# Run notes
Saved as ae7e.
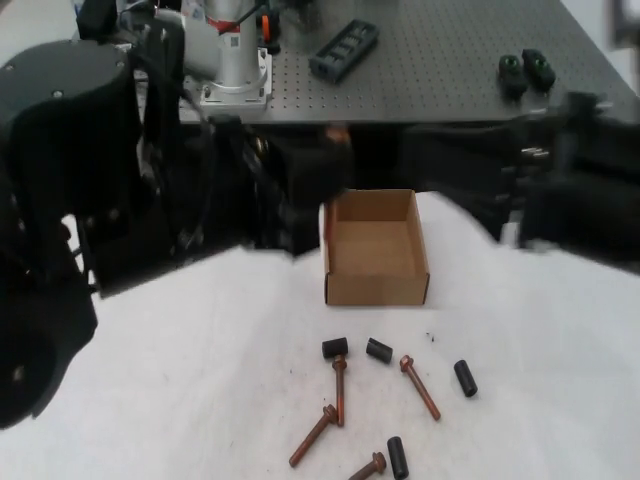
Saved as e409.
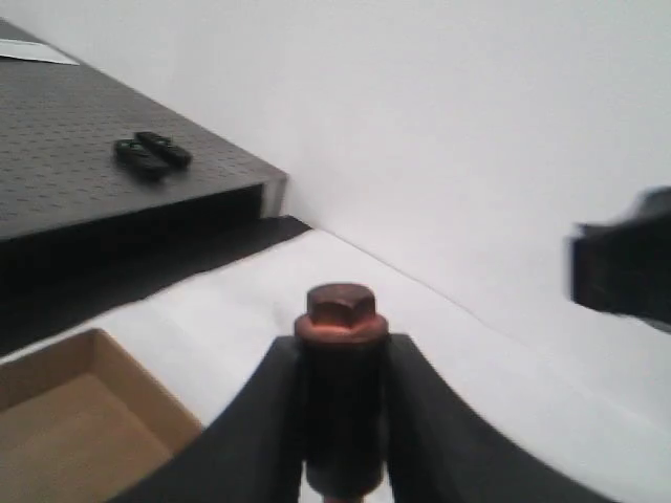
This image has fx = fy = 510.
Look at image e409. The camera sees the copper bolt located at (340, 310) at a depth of 10.7 centimetres.
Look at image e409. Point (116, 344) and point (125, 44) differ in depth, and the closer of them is point (116, 344).
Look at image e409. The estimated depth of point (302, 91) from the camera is 88.8 centimetres.
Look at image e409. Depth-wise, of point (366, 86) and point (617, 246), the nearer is point (617, 246).
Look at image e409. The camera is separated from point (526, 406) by 65.0 centimetres.
